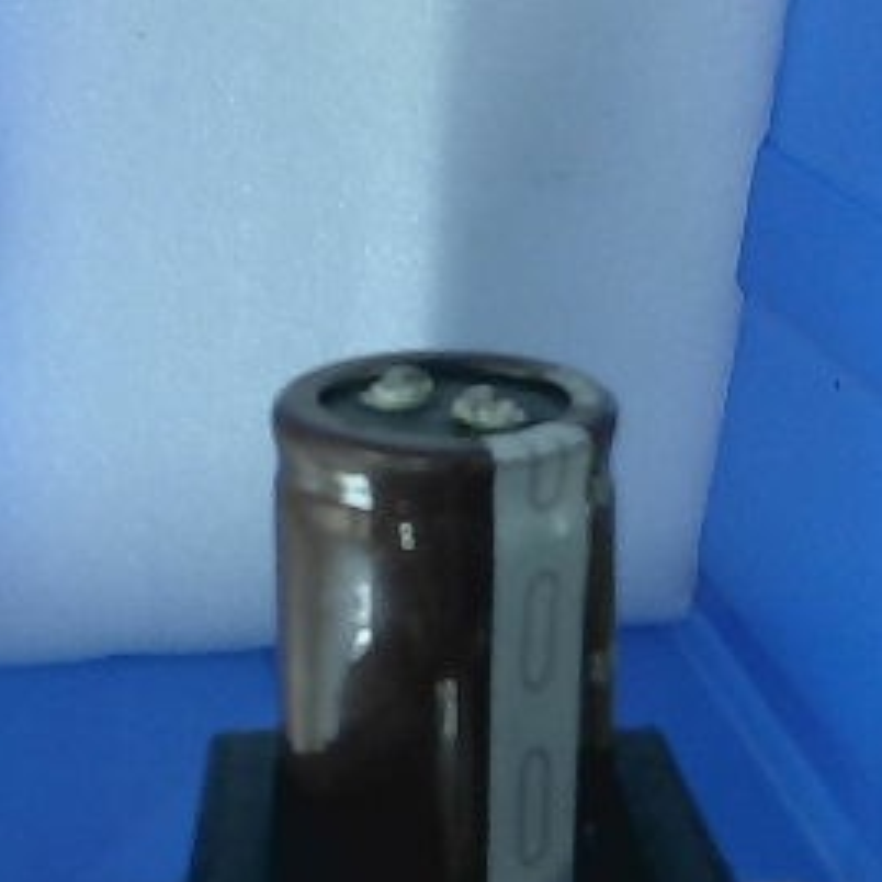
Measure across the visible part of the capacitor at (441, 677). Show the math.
True size ≈ 3.0 cm
Edge pixels: (281, 677), (610, 677)
Size in pixels = 610 - 281 = 329 px
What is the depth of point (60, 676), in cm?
35.6
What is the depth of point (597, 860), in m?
0.136
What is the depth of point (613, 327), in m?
0.355
